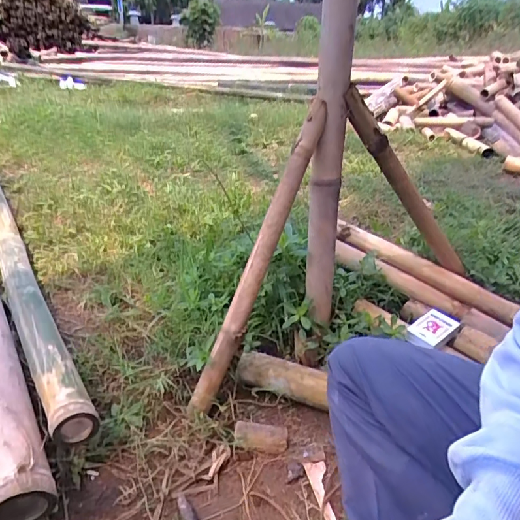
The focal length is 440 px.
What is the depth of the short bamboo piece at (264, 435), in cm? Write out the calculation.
Edges: (234, 434), (287, 442)
True size ≈ 9.1 cm
Size in pixels = √((287 - 234)² + (442 - 434)²) = 54 px
Distance from the camera = focal length · true size / size in pixels = 440 · 9.1 / 54 = 74.1 cm
